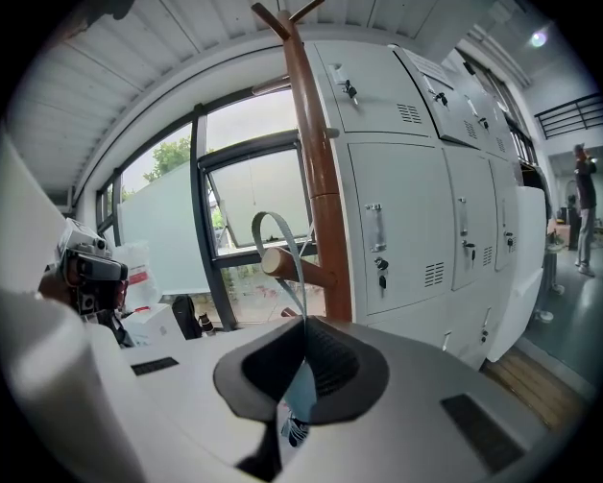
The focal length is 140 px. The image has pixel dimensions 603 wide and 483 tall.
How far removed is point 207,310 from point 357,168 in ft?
5.249

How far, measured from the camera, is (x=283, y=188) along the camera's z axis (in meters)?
1.170

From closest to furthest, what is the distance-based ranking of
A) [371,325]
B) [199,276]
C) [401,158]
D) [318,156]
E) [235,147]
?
1. [318,156]
2. [401,158]
3. [371,325]
4. [235,147]
5. [199,276]

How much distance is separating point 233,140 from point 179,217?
848 millimetres

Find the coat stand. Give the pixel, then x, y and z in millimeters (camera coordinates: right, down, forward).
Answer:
[318, 169], at (18, -76, 144)

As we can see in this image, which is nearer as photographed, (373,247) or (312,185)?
(312,185)

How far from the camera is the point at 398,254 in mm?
313

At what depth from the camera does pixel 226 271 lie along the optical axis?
1218 millimetres

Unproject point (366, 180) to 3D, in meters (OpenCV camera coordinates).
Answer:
(0.147, -0.141, 0.301)

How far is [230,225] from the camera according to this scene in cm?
130.2

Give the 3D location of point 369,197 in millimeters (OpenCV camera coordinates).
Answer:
(153, -101, 305)

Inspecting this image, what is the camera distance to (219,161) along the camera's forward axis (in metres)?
1.023

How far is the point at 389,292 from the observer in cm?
32.4

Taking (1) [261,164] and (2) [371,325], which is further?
(1) [261,164]

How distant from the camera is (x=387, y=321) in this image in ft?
1.092

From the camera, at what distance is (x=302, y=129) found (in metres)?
0.146

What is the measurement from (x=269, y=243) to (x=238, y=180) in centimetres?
65.2

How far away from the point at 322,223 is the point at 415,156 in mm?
363
